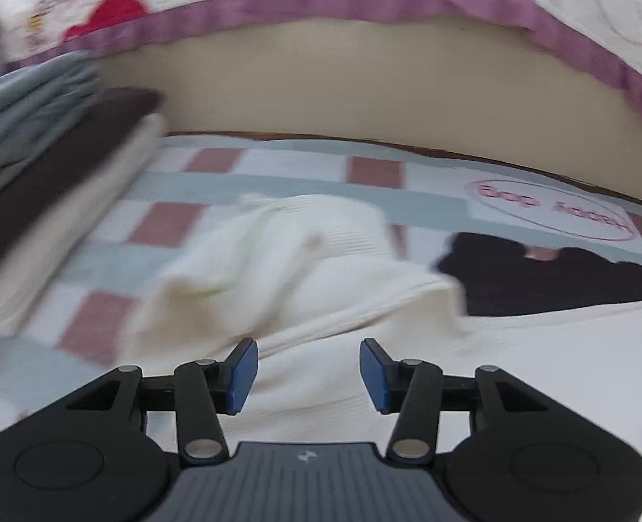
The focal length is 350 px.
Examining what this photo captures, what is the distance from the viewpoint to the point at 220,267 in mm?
227

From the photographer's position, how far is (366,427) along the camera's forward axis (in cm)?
18.7

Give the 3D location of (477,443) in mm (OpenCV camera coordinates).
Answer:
(33, 37, 61)

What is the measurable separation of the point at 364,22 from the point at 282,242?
0.296m

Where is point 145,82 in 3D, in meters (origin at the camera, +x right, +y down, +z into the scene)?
(-0.267, -0.279, 0.447)

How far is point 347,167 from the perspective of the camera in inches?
16.27

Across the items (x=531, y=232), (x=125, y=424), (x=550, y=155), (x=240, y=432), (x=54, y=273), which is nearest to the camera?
(x=125, y=424)

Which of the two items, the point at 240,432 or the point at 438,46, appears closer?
the point at 240,432

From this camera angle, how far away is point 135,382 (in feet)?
0.262

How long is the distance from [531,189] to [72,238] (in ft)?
1.810

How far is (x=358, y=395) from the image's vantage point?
19.7 cm

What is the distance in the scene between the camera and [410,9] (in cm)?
31.5

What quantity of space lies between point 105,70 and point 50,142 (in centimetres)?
27.2

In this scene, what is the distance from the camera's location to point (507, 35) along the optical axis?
31.2 cm

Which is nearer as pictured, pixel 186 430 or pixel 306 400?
pixel 186 430

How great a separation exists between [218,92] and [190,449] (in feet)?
1.616

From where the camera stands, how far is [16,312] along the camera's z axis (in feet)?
0.774

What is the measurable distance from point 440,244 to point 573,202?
0.249m

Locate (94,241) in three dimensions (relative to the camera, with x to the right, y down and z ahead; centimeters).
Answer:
(-24.0, -2.2, 32.0)

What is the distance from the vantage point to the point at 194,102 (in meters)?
0.464

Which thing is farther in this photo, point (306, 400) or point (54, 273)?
point (54, 273)

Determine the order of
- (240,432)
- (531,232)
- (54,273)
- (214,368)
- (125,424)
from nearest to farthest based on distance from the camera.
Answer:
(125,424) → (214,368) → (240,432) → (54,273) → (531,232)

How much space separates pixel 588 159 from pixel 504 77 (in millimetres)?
180
